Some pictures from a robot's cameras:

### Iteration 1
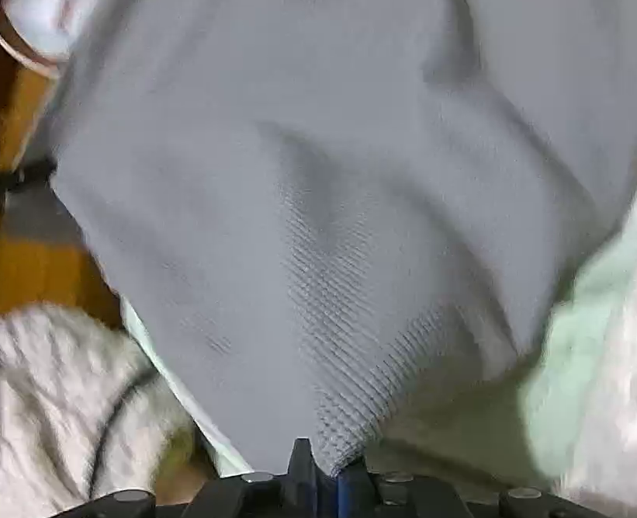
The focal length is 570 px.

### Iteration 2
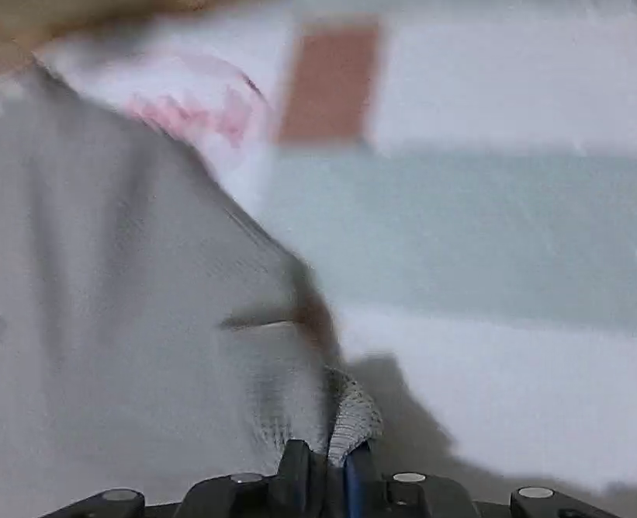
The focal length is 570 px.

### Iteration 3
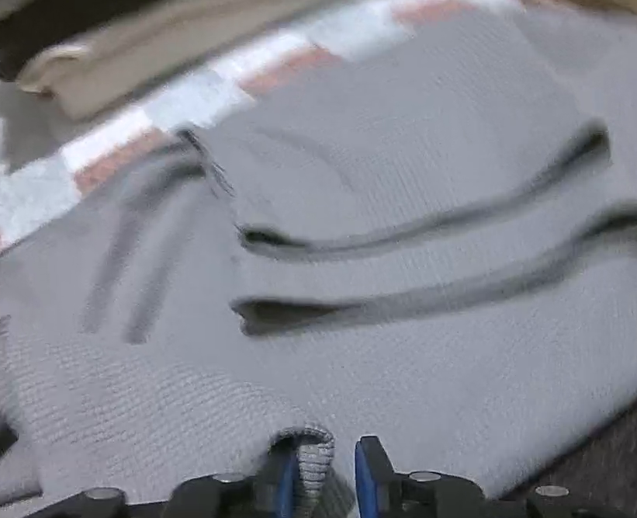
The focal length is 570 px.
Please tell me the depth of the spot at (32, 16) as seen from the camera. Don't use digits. thirty-six centimetres
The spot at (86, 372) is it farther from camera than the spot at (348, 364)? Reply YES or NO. NO
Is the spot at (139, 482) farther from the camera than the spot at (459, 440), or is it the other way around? the spot at (459, 440)
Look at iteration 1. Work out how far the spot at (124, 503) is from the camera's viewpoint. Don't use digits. eight centimetres
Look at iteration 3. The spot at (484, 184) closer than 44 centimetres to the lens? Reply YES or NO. YES
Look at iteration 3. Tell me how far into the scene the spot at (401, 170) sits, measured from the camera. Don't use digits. twenty-six centimetres
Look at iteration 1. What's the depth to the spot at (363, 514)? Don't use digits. nine centimetres
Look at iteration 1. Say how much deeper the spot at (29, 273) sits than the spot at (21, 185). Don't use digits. thirty-two centimetres
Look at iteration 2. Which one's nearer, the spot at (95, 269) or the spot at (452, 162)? the spot at (452, 162)
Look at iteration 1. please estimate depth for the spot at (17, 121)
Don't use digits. eighty-one centimetres
